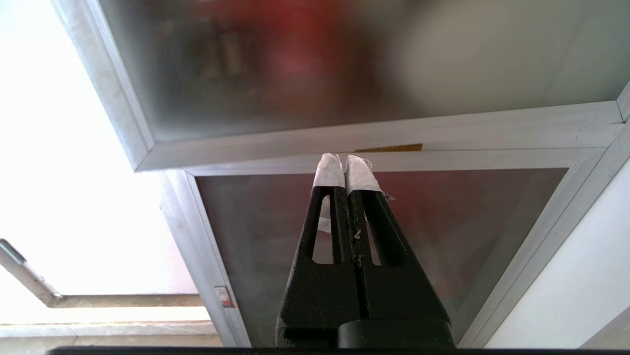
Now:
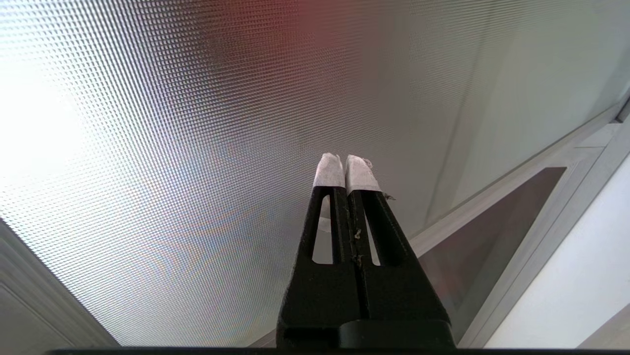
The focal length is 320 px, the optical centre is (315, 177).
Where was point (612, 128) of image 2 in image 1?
[615, 128]
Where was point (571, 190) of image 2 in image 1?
[572, 191]
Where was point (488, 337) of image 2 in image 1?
[489, 336]
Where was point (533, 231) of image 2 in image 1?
[534, 233]
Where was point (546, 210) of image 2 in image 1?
[547, 211]
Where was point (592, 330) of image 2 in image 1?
[593, 332]
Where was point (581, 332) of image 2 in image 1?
[582, 333]
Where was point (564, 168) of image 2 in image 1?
[566, 169]
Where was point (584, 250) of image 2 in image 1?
[585, 252]
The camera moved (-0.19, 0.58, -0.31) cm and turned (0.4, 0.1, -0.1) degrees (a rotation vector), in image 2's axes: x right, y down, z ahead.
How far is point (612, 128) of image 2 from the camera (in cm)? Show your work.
Same point in image 1: (615, 128)
Lens distortion: small
Without the rotation = (615, 128) rotated by (-0.4, -0.1, 0.1) degrees = (614, 131)
Disparity in y = 131 − 128 = 3 px, too small to triangulate
Depth ≈ 41.7 cm
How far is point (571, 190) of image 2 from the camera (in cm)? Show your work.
Same point in image 1: (572, 191)
Lens distortion: small
Without the rotation = (572, 191) rotated by (-0.4, -0.1, 0.1) degrees = (571, 194)
Disparity in y = 194 − 190 = 4 px, too small to triangulate
Depth ≈ 48.7 cm
